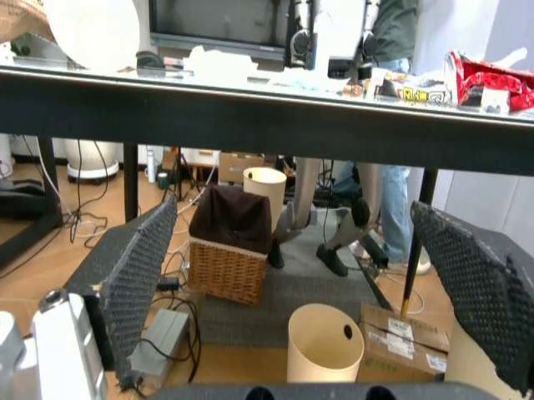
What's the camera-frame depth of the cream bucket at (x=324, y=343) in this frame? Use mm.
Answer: Approximately 919 millimetres.
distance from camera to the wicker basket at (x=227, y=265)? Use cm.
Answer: Roughly 107.2 centimetres from the viewpoint.
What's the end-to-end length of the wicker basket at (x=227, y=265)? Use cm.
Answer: I'd say 29.5 centimetres.
